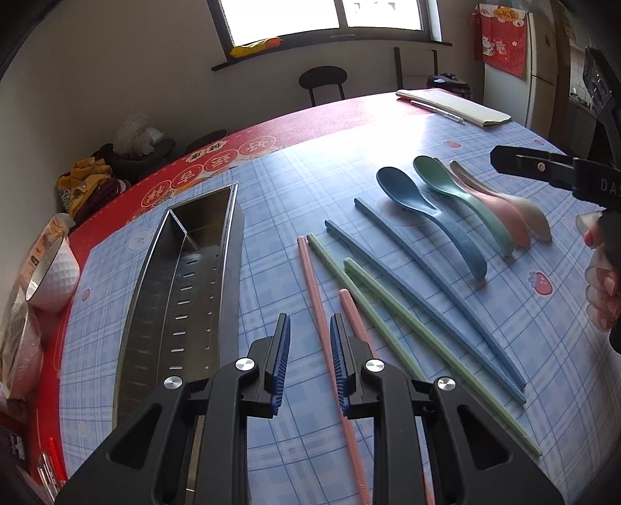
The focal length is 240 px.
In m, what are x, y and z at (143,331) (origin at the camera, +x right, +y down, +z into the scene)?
(-0.137, 0.061, 0.158)

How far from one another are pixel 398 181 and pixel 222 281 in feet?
0.618

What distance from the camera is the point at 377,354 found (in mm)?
141

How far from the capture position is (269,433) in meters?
0.119

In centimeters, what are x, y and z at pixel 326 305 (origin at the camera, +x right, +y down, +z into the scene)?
(1.3, 3.4, 17.2)

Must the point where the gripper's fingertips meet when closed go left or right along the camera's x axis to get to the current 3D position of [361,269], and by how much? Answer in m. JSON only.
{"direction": "right", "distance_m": 0.040}

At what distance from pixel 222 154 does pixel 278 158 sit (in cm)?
15.4

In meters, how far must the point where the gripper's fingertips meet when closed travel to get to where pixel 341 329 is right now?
0.030

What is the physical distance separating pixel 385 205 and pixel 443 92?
0.580 m

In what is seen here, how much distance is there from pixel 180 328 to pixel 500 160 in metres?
0.276

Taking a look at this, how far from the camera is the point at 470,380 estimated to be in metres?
0.110

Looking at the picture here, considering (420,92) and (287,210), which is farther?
(420,92)

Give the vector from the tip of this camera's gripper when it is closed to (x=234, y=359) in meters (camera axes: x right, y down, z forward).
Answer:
(-0.050, 0.033, 0.016)

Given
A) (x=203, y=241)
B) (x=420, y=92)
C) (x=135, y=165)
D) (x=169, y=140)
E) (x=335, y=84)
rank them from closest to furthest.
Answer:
(x=203, y=241), (x=420, y=92), (x=135, y=165), (x=169, y=140), (x=335, y=84)

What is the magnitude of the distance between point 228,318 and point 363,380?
109mm

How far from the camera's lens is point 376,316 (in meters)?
0.154

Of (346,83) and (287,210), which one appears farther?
(346,83)

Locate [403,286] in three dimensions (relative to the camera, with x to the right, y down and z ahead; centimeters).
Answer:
(6.9, 2.0, 16.3)

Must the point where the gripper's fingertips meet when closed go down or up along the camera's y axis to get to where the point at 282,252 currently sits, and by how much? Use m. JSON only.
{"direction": "up", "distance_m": 0.040}

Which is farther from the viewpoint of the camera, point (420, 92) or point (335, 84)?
point (335, 84)

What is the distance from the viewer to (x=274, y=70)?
0.912m

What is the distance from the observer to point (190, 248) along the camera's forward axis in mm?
246

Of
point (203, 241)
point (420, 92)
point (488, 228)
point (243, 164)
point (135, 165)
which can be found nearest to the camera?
point (488, 228)

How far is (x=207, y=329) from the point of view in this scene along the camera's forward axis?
177 millimetres

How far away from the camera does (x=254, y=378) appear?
0.075 metres

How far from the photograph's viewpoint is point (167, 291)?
208mm

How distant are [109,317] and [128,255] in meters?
0.102
